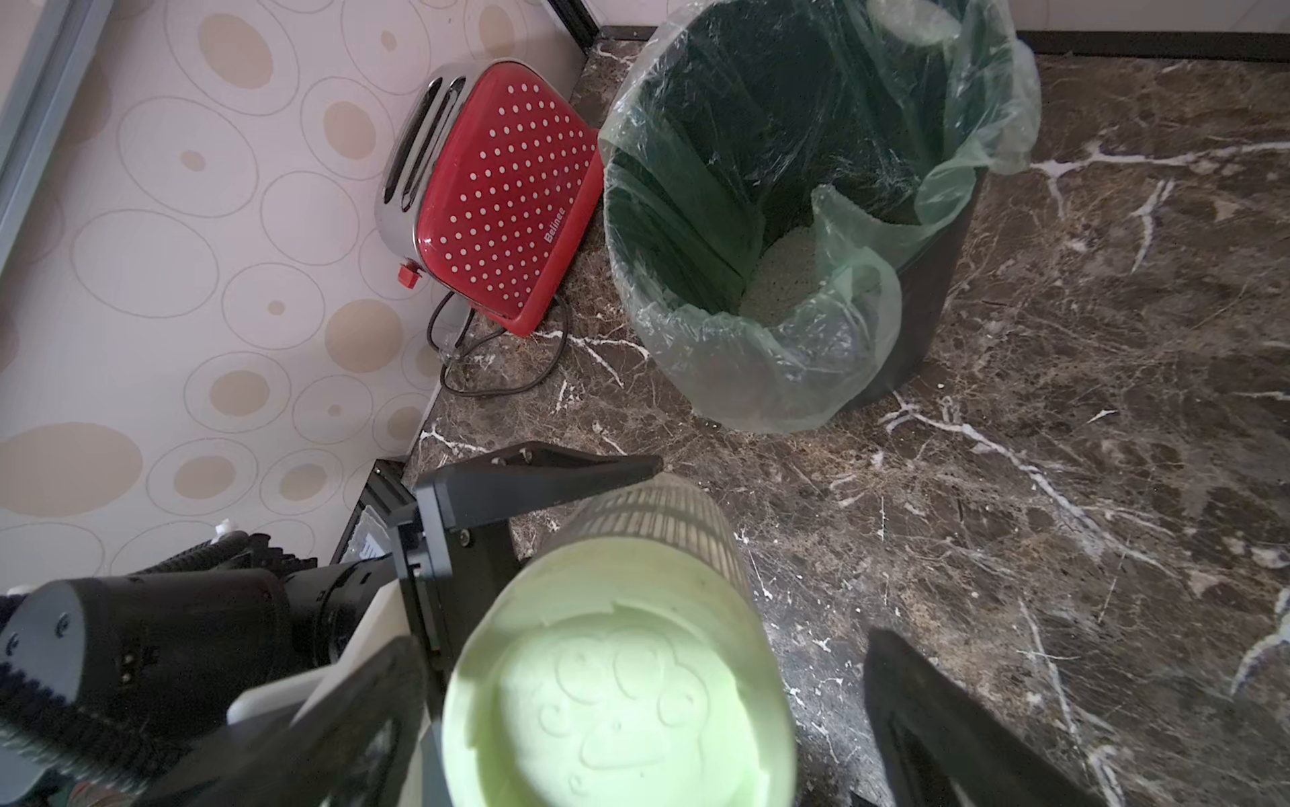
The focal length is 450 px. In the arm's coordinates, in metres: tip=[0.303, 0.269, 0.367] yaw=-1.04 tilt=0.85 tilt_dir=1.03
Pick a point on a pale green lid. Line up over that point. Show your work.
Pale green lid: at (613, 691)
Spot straight below the gripper: (645, 658)
Gap right in the image ≈ -0.004 m
Gap up in the image ≈ -0.006 m
Image right, in the arm's axes = (cos(yaw), sin(yaw)) = (cos(-1.04), sin(-1.04)) = (0.506, -0.862)
Image up, in the arm's axes = (-sin(yaw), cos(yaw)) = (0.862, 0.506)
Move = gap right · image right + gap up · image up = -0.004 · (0.506, -0.862) + (-0.006) · (0.862, 0.506) = (-0.007, 0.000) m
Target = tip + move = (0.303, 0.269) + (-0.007, 0.000) = (0.296, 0.269) m
Distance to move = √((-0.007)² + 0.000²) = 0.007 m
Lined up already (within 0.02 m)? 0.007 < 0.02, so yes
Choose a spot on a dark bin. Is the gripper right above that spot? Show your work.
Dark bin: at (768, 391)
Spot straight below the gripper: (645, 658)
Gap right in the image ≈ 0.002 m
Gap up in the image ≈ 0.083 m
Image right, in the arm's axes = (cos(yaw), sin(yaw)) = (cos(-1.04), sin(-1.04)) = (0.506, -0.862)
Image up, in the arm's axes = (-sin(yaw), cos(yaw)) = (0.862, 0.506)
Move = gap right · image right + gap up · image up = 0.002 · (0.506, -0.862) + 0.083 · (0.862, 0.506) = (0.073, 0.040) m
Target = tip + move = (0.303, 0.269) + (0.073, 0.040) = (0.376, 0.309) m
Distance to move = √(0.073² + 0.040²) = 0.083 m
Lined up (within 0.02 m)? 0.083 ≥ 0.02, so no
